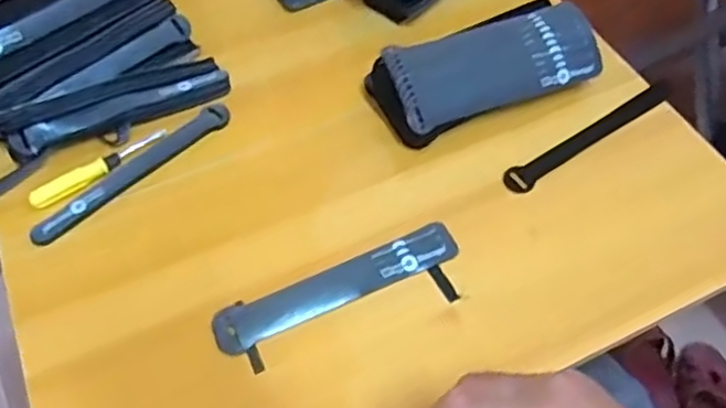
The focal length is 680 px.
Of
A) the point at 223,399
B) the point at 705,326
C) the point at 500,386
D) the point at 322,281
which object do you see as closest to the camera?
the point at 500,386

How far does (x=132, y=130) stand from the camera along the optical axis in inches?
24.55

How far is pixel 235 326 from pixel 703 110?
75.1cm

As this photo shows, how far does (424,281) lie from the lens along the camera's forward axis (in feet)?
1.76

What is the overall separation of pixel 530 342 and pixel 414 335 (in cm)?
9.0

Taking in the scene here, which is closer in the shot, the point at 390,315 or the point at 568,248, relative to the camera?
the point at 390,315

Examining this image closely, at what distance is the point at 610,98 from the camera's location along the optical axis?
2.161 feet

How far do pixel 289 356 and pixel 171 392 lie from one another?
0.285 ft

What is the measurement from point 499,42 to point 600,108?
4.83 inches

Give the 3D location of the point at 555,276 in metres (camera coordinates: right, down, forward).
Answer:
(0.160, 0.060, 0.564)

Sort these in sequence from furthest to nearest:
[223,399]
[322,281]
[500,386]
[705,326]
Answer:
[705,326], [322,281], [223,399], [500,386]

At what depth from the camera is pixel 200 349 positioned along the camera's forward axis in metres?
0.50

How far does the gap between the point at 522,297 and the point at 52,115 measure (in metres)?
0.43

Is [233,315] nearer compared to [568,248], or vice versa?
[233,315]

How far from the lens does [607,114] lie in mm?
658

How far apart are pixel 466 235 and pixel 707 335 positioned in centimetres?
65.9

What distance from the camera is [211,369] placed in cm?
49.6

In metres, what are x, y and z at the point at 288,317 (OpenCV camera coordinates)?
(-0.057, 0.087, 0.522)

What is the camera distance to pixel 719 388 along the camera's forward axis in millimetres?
936

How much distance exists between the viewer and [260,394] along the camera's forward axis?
1.614 feet

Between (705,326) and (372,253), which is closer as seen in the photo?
(372,253)

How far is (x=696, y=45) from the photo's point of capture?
91.8 cm

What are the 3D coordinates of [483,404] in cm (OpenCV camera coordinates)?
(6.3, 10.5, 35.6)
